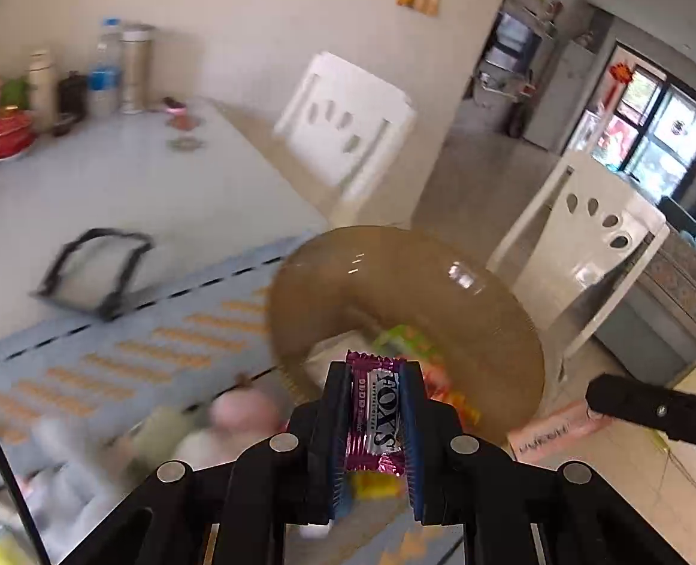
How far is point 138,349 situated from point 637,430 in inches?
78.98

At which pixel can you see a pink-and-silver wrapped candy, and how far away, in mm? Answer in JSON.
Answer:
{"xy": [374, 415], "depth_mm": 105}

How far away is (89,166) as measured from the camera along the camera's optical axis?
19.09 inches

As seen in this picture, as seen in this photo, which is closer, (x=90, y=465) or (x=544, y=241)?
(x=90, y=465)

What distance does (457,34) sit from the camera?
1.129 m

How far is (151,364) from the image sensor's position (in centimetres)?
29.7

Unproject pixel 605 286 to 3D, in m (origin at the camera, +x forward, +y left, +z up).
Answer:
(1.678, -1.413, -0.026)

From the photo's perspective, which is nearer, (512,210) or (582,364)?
(582,364)

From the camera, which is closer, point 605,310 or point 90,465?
point 90,465

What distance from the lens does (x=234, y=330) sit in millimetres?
349

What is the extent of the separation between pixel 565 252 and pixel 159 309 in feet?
3.189

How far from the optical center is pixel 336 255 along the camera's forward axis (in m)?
0.367

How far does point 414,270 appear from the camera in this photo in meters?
0.401

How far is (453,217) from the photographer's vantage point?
89.48 inches

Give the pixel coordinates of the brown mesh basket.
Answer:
(502, 313)

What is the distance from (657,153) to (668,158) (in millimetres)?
185

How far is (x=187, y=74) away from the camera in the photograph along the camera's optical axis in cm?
72.7

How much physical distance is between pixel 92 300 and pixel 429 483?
386mm

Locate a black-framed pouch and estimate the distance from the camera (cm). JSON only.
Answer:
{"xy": [92, 271], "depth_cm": 34.8}

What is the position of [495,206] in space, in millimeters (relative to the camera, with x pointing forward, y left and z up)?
(2631, -1127, 584)
